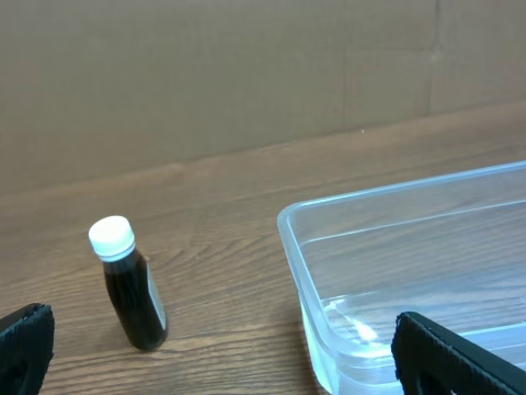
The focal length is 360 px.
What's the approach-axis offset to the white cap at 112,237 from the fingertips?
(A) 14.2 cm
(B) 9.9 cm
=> (A)
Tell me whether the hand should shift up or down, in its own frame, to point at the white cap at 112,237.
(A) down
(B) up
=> (A)
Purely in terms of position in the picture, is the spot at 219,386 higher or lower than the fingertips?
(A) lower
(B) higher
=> (A)
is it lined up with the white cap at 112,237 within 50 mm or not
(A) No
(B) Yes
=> (A)
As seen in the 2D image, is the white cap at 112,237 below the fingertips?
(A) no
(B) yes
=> (A)
